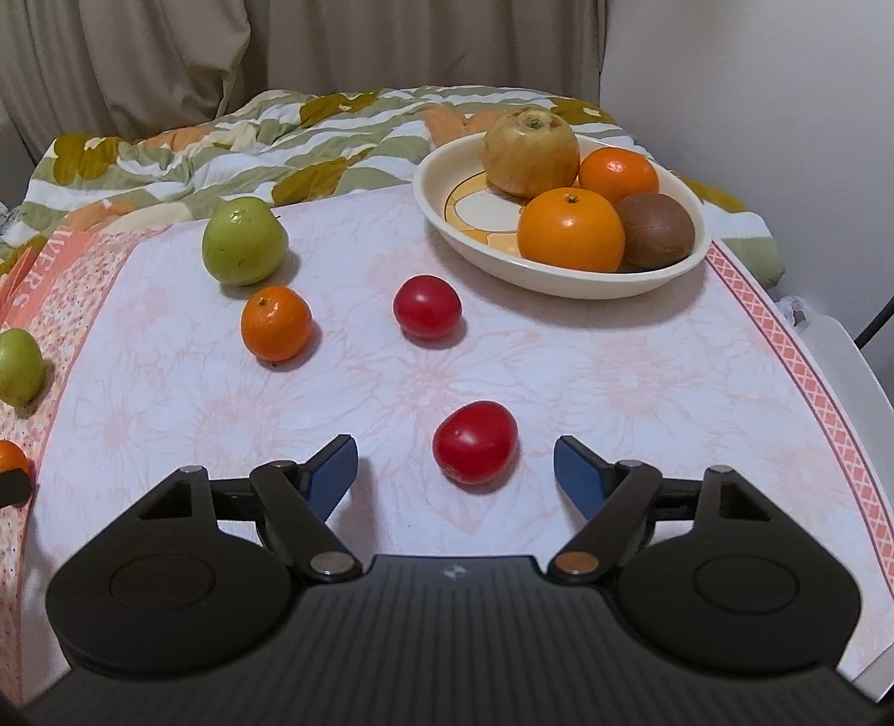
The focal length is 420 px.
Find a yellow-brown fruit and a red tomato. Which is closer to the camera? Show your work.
Yellow-brown fruit: pixel (531, 150), depth: about 25.3 cm
Red tomato: pixel (475, 449), depth: about 14.9 cm
Comparison: 14.9 < 25.3
Answer: red tomato
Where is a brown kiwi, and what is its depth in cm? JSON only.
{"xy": [660, 229], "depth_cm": 20.5}
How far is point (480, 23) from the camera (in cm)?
105.0
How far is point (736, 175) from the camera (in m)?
0.689
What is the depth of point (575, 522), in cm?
14.7
